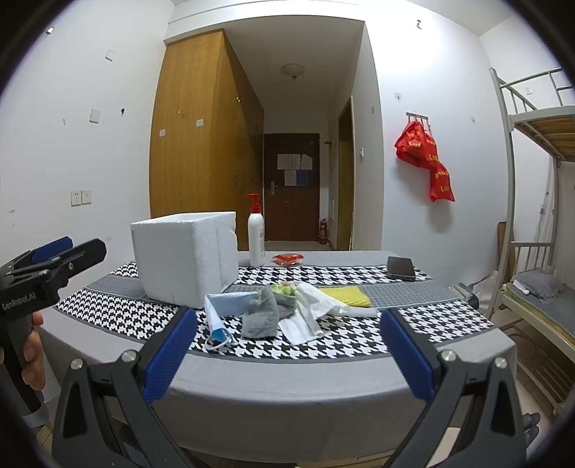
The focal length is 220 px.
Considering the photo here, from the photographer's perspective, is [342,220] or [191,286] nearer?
[191,286]

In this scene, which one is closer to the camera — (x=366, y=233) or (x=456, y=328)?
(x=456, y=328)

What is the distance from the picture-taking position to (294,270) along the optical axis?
0.575 m

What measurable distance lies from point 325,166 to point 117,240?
3552mm

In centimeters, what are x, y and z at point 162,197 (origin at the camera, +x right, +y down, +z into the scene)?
(-104.0, -39.2, 158.8)

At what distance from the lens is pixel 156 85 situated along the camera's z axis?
1.312 m

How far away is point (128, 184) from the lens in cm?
128.3

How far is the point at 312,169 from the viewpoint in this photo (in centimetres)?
389.0

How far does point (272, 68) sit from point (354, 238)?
2.331 meters

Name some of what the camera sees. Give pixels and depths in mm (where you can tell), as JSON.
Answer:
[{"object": "black phone", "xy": [400, 268], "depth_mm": 537}, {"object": "yellow sponge cloth", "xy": [345, 296]}, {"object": "pump bottle", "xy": [256, 238], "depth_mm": 583}, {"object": "white foam box", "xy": [185, 257], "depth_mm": 347}, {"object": "grey sock", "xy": [261, 317], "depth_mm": 309}, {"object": "red packet", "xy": [288, 258], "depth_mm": 608}]

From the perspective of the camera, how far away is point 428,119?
1233mm

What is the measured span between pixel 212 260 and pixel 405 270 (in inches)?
18.62

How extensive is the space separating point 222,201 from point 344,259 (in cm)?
147.8

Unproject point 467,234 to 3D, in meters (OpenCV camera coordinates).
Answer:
(1.531, -0.087, 1.419)

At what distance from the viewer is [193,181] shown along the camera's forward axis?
154.8 centimetres

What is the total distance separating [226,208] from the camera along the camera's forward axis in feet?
6.579

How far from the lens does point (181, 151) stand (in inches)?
58.69

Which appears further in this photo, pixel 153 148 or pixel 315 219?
pixel 315 219
